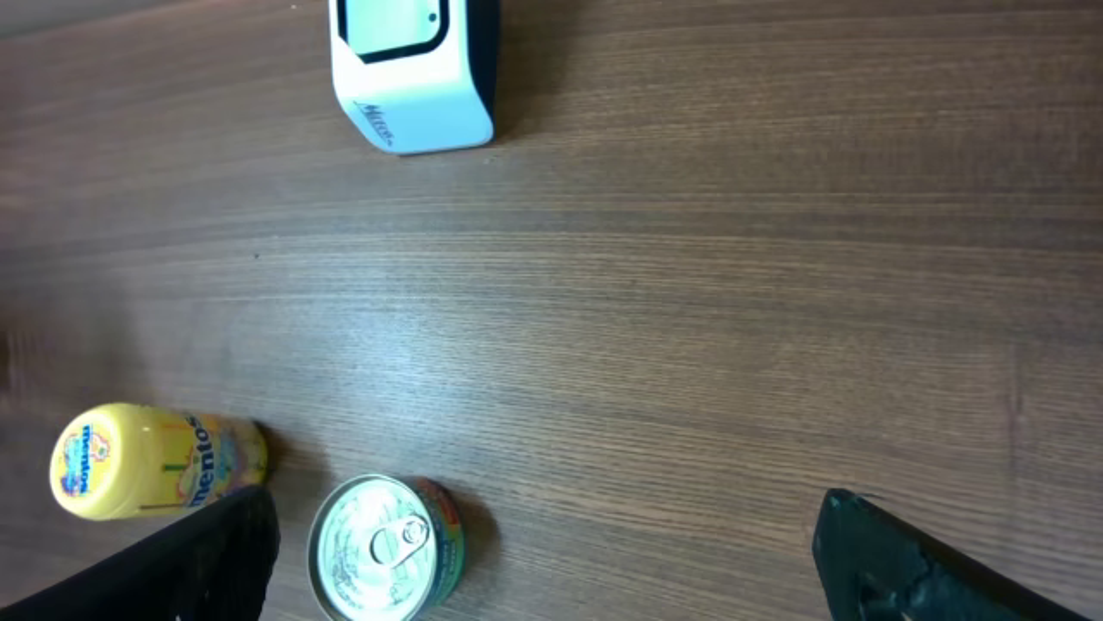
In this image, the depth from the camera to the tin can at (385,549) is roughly 0.276 meters.
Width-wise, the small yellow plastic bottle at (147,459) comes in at 0.052 meters.
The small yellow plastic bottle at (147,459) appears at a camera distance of 0.273 meters.
